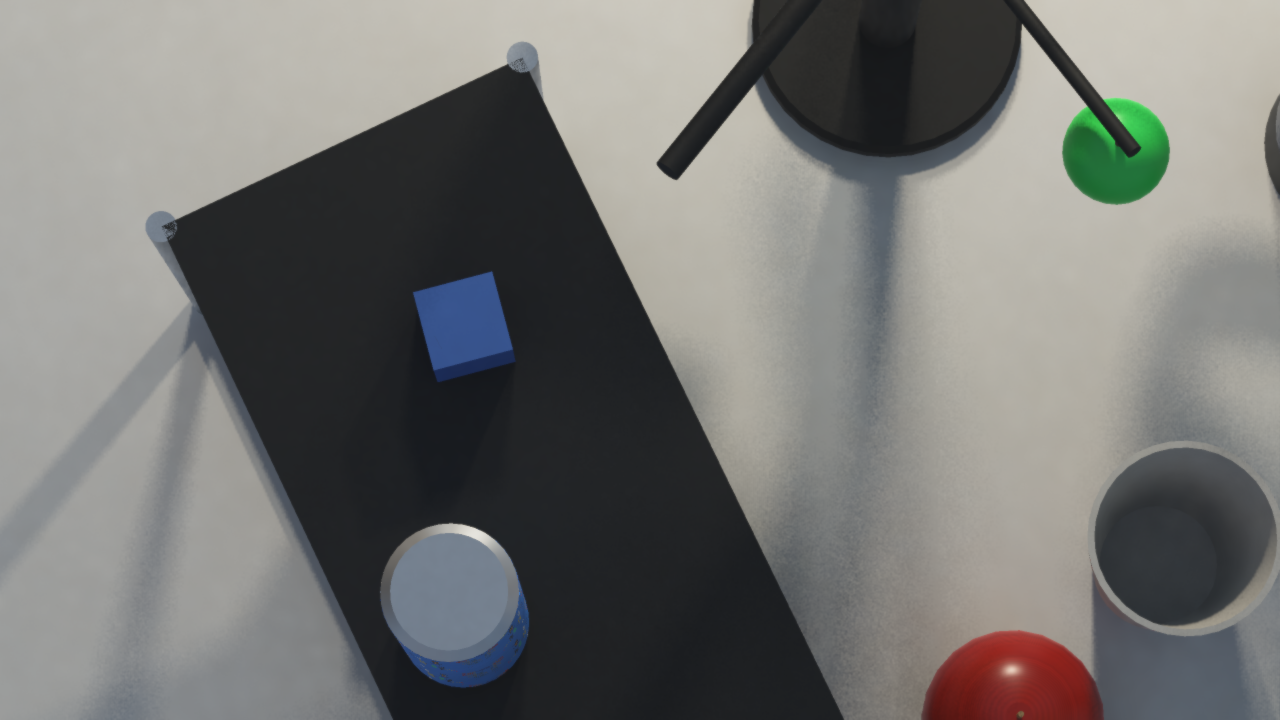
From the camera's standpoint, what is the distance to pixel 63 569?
79.72 inches

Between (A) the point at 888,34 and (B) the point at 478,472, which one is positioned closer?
(B) the point at 478,472

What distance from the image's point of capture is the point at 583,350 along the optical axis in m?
1.844

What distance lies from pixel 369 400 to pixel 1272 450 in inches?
17.46

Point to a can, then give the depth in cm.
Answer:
[455,605], 169.4 cm

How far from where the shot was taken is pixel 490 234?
6.075 ft

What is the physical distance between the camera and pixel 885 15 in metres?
1.983

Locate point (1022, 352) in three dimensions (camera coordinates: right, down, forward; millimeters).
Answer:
(175, -3, 2038)

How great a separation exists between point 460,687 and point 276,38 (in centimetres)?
38.2

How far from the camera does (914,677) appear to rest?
2.016 m

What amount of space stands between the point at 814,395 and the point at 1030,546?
0.120 m

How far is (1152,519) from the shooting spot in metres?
2.022

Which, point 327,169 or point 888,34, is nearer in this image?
point 327,169

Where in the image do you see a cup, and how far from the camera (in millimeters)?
[1184,539], 2020 millimeters

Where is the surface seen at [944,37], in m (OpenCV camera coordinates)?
(0.140, -0.148, 2.046)

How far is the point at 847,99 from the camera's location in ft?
6.698

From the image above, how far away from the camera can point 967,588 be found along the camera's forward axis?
6.632 ft

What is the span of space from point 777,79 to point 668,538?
29.7 centimetres
